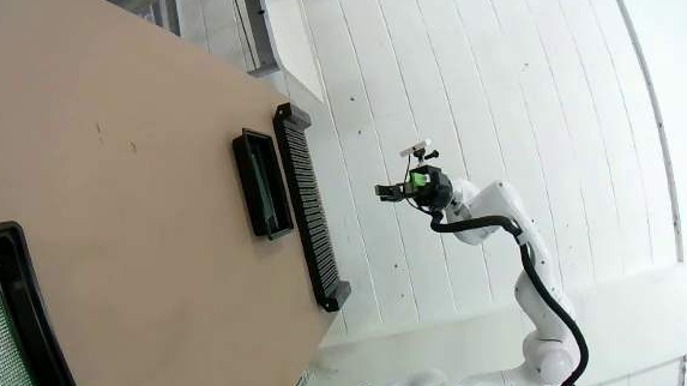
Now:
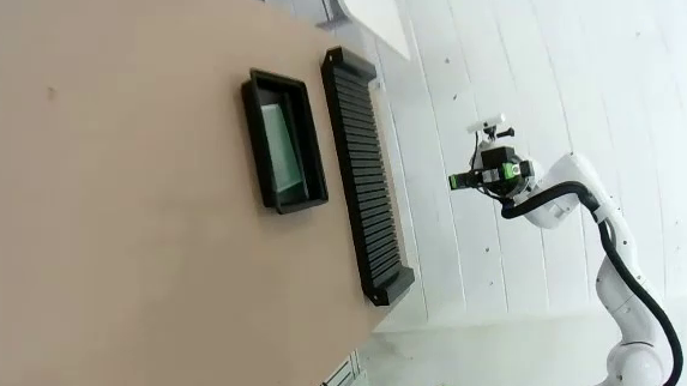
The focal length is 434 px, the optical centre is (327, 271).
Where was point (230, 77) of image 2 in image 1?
[226, 134]
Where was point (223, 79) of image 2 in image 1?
[220, 136]
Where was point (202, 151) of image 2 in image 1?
[218, 193]
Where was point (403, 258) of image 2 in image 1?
[339, 274]
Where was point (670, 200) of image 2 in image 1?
[559, 207]
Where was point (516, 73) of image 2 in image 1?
[414, 107]
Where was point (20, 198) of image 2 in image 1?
[130, 227]
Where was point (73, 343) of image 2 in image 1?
[170, 335]
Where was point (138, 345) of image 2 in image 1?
[204, 337]
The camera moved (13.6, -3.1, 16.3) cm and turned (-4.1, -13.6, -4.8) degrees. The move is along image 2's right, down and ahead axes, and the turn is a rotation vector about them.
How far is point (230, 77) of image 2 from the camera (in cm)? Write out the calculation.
Match in image 1: (226, 134)
Lens distortion: too large to triangulate
Depth by eye ~ 49.2 cm
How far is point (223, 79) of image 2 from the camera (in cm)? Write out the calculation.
Match in image 1: (220, 136)
Lens distortion: too large to triangulate
Depth by eye ~ 48.1 cm
